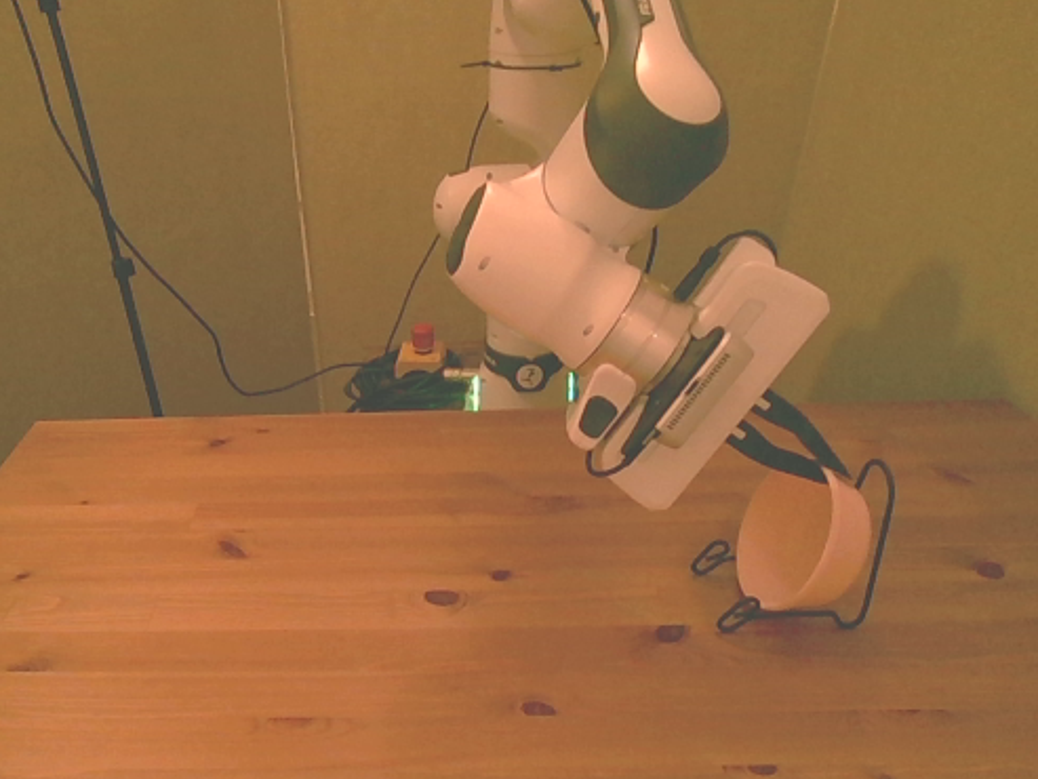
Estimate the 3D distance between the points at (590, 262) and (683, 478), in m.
0.180
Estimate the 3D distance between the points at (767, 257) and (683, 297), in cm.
6.2
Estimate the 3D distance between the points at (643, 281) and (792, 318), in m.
0.108
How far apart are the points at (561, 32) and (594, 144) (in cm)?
21.4
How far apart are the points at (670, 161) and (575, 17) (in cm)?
22.4
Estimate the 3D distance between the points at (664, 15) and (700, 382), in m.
0.255
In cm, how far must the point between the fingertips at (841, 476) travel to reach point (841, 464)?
1.8
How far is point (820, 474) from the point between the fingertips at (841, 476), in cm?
2.3
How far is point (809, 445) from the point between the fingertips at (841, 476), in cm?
4.2
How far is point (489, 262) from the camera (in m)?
0.582
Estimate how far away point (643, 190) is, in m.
0.557
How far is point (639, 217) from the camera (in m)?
0.588
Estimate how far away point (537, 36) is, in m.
0.731
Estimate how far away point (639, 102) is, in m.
0.531
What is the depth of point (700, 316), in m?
0.597
